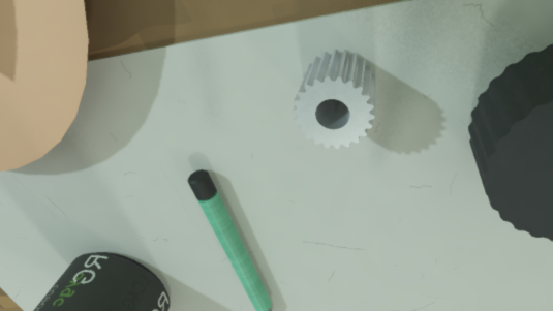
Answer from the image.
What depth would a depth sensor at the camera report for the pen at (229, 241) in cm?
Answer:
19.1cm
What depth would a depth sensor at the camera report for the gear at (334, 113) in cm?
Answer:
13.4cm
How much distance separates the camera from the point at (392, 271) in cm?
Answer:
19.2cm
Say which is nearer to the lens: the point at (453, 22) or the point at (530, 290).
Answer:
The point at (453, 22)
From where this photo was taken, how far away is the point at (390, 116) in cm?
Answer:
14.3cm
Please report the distance between the lens and the point at (198, 183). Give it in cm.
Answer:
17.2cm
